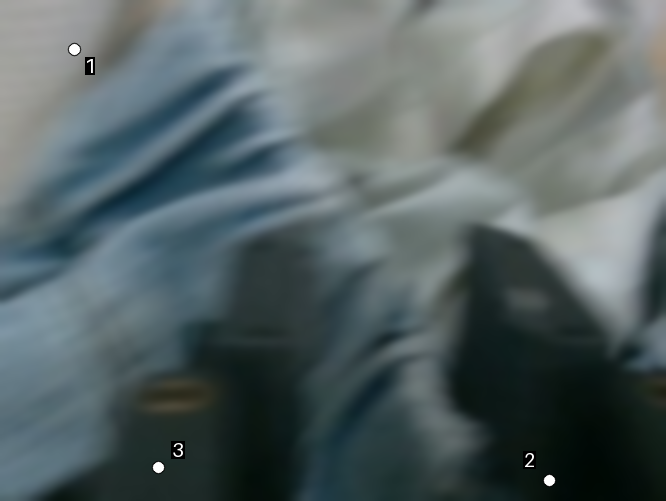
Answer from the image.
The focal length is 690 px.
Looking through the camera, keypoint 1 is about twenty-one centimetres away.
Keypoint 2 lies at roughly seven centimetres from the camera.
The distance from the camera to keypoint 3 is six centimetres.
